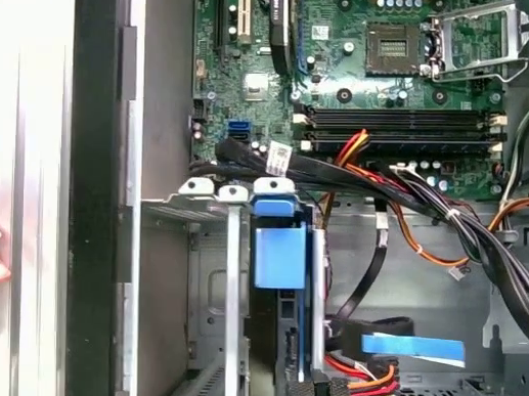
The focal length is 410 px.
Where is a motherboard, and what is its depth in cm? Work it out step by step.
Position in the image: (301, 69)
Edge pixels: (193, 94), (502, 94)
Apparent size = 502 − 193 = 309 px
Physical size ≈ 24.2 cm
Distance from the camera = focal length × physical size / apparent size = 410 × 24.2 / 309 = 32.1 cm
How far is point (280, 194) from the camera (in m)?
0.18
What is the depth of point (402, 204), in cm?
25.8
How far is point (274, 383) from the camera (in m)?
0.18
